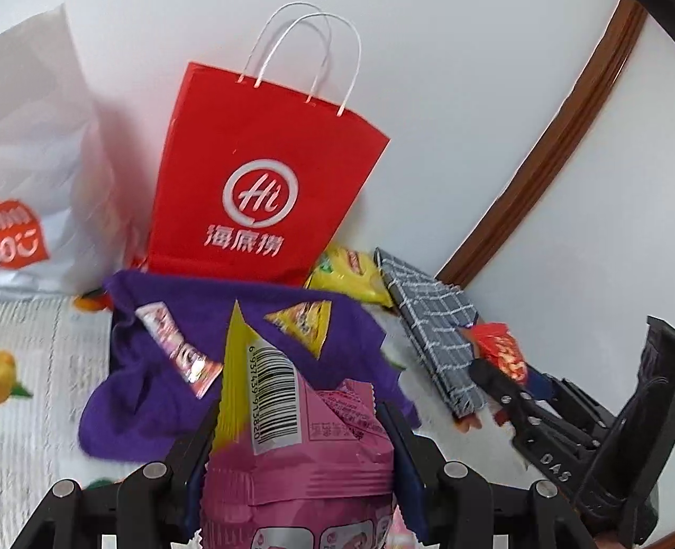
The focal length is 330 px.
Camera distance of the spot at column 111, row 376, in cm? Depth: 22 cm.
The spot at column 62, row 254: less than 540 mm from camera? yes
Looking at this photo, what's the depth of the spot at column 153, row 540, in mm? It's roughly 41 mm from the lens.
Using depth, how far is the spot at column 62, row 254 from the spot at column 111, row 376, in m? That's roughly 0.14 m.
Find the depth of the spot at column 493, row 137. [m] About 0.56 m from the camera.
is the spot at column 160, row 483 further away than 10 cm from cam no
